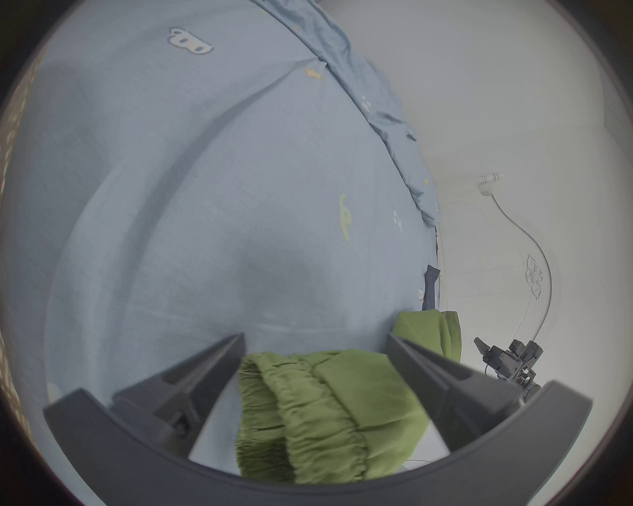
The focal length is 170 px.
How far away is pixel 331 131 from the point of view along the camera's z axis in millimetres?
186

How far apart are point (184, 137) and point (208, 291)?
0.268ft

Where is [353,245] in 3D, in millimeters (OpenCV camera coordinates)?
(39, -8, 177)

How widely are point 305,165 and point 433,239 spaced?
3.077 feet

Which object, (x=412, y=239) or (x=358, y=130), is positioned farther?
(x=412, y=239)

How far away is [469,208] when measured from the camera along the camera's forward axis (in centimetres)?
83.7

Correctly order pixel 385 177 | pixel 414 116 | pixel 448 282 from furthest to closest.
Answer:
pixel 414 116
pixel 448 282
pixel 385 177

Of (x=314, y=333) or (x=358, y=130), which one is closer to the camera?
(x=314, y=333)

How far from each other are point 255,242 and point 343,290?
0.092 metres

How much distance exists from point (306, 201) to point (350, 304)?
10.2 cm

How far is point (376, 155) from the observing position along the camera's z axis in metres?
0.303

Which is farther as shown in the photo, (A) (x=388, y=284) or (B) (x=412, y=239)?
(B) (x=412, y=239)

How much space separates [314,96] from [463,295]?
1.040 meters

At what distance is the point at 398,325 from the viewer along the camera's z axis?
215 millimetres

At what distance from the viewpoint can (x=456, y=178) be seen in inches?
38.17

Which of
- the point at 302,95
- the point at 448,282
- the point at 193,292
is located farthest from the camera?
the point at 448,282

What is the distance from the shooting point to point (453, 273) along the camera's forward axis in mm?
796

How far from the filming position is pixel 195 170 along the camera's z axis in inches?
2.83

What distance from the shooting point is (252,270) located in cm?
9.1

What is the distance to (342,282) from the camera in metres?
0.153

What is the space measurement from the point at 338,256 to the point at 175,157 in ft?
0.451

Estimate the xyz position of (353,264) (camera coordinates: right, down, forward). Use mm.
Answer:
(38, 11, 173)

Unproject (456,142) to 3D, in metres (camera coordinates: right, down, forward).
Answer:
(1.223, -0.974, 1.063)
